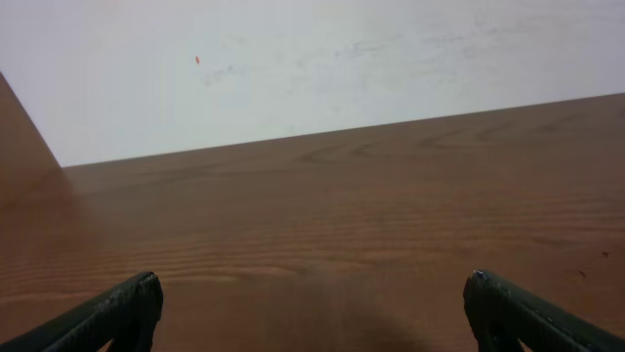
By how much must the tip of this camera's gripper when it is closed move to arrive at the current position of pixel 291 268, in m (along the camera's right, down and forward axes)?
(-0.023, 0.060, 0.231)

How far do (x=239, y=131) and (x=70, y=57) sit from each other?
29.9 centimetres

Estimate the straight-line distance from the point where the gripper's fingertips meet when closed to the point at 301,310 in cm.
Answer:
20.5

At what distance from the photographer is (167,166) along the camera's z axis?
0.574 metres

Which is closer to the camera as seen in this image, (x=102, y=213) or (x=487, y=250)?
(x=487, y=250)

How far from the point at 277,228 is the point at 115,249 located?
20.4cm

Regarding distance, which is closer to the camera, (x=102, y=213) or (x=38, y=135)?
(x=102, y=213)

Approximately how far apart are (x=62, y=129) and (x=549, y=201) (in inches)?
30.84

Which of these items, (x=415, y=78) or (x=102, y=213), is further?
(x=415, y=78)

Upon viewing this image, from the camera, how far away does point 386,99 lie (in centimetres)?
57.5

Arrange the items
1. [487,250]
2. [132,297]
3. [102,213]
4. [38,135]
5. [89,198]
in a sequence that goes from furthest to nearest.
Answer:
1. [38,135]
2. [89,198]
3. [102,213]
4. [487,250]
5. [132,297]

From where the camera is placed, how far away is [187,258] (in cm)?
36.0

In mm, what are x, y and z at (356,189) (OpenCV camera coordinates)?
(58, 17, 433)

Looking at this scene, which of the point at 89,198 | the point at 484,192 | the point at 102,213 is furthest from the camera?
the point at 89,198

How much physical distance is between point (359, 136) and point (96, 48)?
1.530 feet

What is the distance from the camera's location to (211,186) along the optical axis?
19.40 inches

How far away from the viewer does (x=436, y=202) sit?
0.383 meters

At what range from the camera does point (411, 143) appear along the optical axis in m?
0.523

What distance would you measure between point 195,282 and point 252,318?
0.084 meters

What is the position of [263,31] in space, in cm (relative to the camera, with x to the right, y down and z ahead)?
(-8.3, -23.5, 51.4)

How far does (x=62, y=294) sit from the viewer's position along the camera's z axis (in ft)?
1.103

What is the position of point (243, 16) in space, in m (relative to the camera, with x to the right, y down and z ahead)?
(-0.113, -0.255, 0.501)

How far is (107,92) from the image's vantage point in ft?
1.819

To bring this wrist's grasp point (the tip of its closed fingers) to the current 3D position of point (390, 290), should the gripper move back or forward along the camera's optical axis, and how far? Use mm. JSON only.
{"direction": "forward", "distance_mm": 191}

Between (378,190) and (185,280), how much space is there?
0.256m

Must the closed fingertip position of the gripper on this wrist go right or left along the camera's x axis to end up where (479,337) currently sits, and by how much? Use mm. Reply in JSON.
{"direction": "right", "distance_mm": 47}

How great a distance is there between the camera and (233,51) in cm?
52.7
